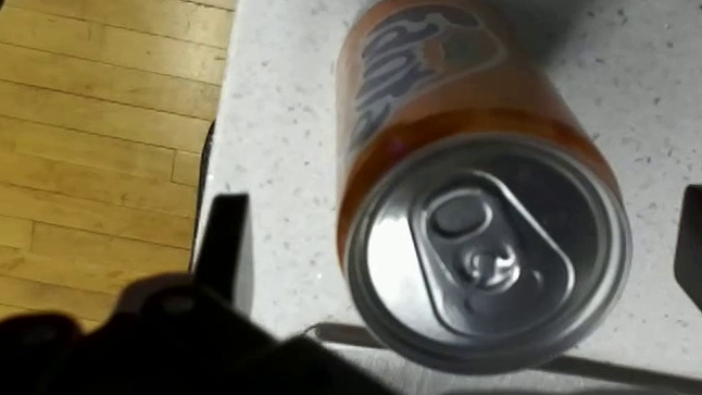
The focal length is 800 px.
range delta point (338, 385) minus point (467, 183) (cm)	-6.6
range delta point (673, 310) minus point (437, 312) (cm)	11.3
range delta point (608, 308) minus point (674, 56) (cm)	-7.1
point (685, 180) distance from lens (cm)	25.9
